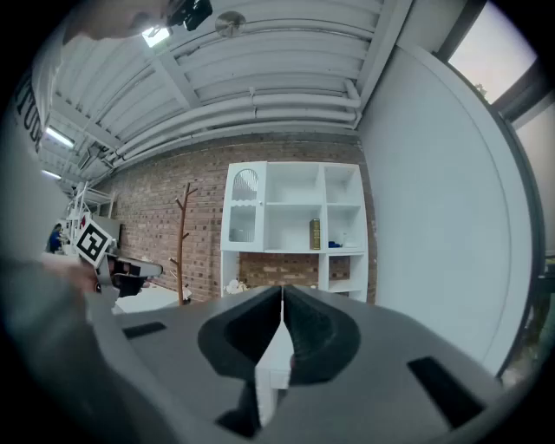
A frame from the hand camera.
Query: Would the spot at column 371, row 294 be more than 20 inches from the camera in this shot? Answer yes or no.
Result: Yes
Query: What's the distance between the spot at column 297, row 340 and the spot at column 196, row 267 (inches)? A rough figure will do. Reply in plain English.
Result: As the crow flies, the spot at column 297, row 340 to the spot at column 196, row 267 is 55 inches.
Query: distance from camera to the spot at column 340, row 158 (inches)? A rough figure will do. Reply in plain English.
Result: The spot at column 340, row 158 sits 49 inches from the camera.
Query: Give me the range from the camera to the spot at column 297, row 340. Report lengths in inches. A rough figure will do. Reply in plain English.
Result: The z-distance from the camera to the spot at column 297, row 340 is 3 inches.
